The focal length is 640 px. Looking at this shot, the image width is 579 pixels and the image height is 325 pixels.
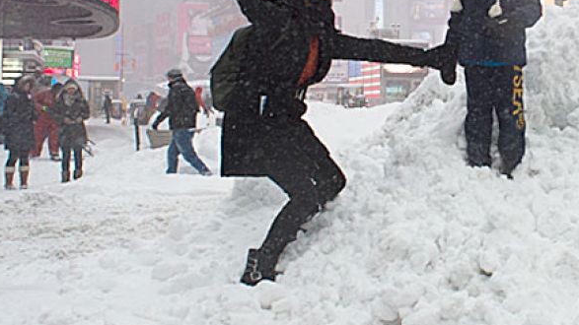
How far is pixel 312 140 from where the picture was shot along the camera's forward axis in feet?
13.3

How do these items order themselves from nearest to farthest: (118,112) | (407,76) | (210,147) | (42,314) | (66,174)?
1. (42,314)
2. (66,174)
3. (210,147)
4. (407,76)
5. (118,112)

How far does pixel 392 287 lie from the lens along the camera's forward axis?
3.15 metres

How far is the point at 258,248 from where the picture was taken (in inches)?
154

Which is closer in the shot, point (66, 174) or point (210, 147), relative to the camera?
point (66, 174)

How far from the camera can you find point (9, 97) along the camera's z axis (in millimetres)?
10947

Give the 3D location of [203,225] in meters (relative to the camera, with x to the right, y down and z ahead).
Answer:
(-0.63, 0.46, 4.74)

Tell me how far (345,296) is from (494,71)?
175cm

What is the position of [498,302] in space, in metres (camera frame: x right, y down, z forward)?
(0.98, 0.66, 2.93)

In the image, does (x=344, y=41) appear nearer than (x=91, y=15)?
Yes

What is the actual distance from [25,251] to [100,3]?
19.0 metres

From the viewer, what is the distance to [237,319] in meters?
3.36

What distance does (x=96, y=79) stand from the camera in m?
53.3

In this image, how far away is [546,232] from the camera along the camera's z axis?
332 cm

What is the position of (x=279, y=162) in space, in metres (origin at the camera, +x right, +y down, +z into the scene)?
(-0.06, 0.00, 3.87)

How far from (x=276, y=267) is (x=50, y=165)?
489 inches

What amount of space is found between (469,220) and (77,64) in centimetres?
7971

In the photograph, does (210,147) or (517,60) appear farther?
(210,147)

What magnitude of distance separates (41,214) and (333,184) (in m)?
5.35

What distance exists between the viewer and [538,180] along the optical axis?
3746 millimetres

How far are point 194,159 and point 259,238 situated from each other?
7311mm

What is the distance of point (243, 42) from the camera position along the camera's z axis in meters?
3.78

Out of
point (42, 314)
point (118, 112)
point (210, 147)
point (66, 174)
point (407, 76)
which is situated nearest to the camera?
point (42, 314)
